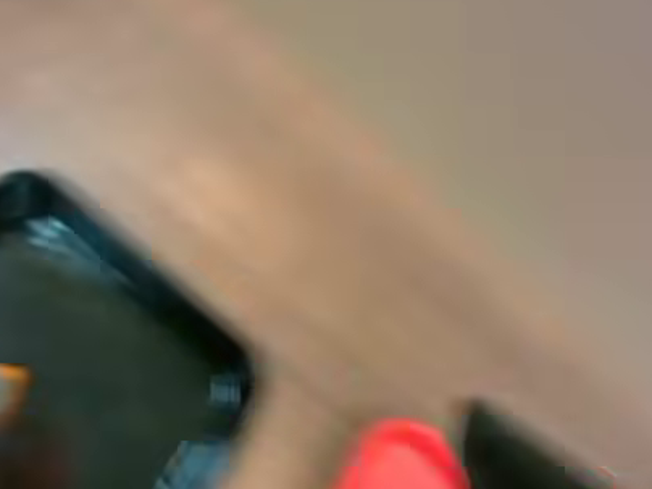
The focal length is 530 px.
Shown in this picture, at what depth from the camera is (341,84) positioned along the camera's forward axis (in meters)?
0.480

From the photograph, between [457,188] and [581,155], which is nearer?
[581,155]

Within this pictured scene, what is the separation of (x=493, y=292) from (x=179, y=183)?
0.301 metres

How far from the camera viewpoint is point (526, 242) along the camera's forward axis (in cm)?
50.7

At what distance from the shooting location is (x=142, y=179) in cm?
34.3

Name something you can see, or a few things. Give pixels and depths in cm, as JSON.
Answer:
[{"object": "pan", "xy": [45, 338], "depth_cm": 26.5}]

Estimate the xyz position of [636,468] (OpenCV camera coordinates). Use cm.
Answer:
(27.6, 20.1, 50.8)

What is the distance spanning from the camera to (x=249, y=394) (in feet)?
1.046

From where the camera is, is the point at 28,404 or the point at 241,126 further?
the point at 241,126

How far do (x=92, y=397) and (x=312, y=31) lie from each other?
348mm

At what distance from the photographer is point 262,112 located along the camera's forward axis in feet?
1.423

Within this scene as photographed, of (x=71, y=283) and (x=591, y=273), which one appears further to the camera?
(x=591, y=273)

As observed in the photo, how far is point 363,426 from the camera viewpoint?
0.362 metres

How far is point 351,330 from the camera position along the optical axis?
0.390 meters

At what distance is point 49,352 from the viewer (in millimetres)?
263

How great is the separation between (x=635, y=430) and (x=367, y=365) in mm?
310

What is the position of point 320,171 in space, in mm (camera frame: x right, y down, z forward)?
(-6, -61, 442)
